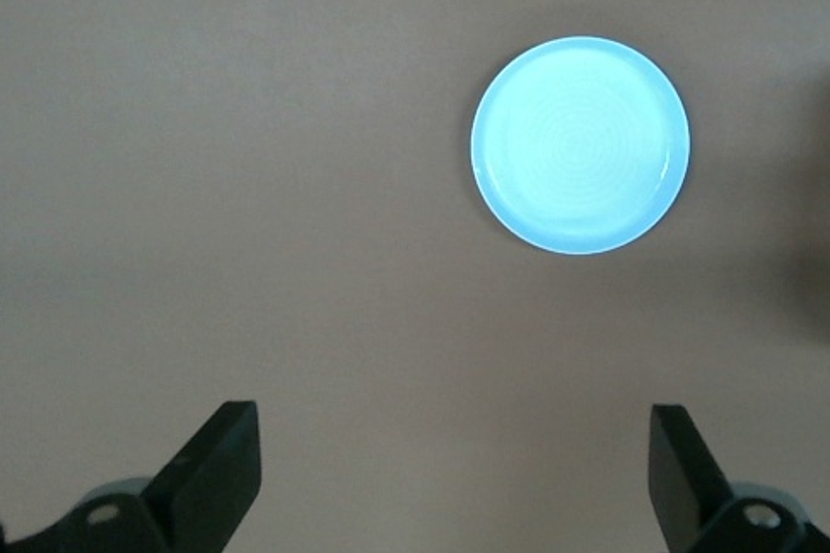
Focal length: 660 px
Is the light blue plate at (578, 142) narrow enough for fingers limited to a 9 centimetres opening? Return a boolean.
false

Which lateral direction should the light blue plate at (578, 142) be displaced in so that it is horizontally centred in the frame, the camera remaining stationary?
left

